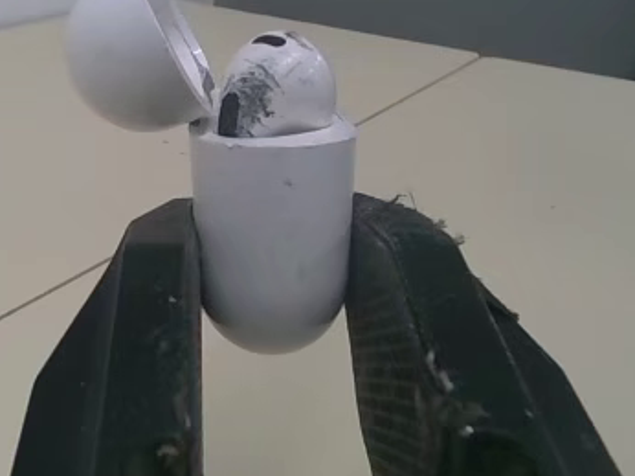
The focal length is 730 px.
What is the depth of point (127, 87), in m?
0.08
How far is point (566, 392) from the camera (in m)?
0.06
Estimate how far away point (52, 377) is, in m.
0.07
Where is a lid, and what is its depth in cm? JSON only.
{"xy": [142, 74], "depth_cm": 8.0}
